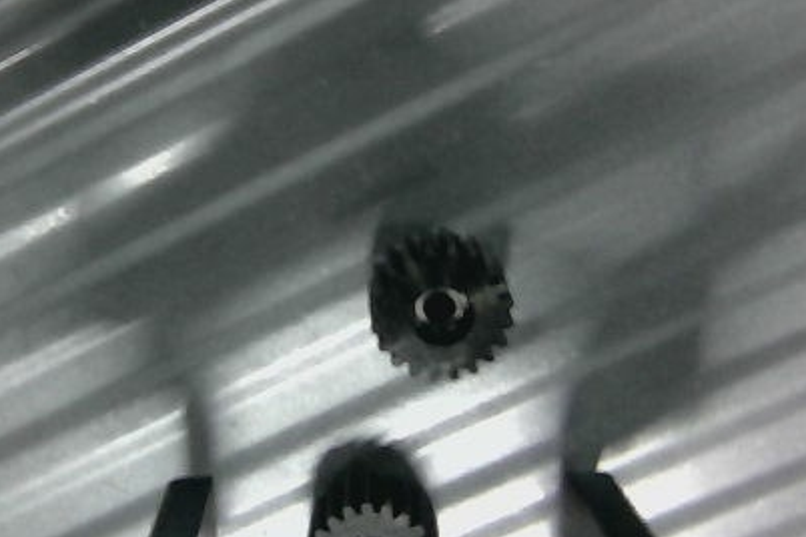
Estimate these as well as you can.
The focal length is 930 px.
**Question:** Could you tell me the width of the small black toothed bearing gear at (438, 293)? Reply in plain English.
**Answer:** Just about 2.1 centimetres.

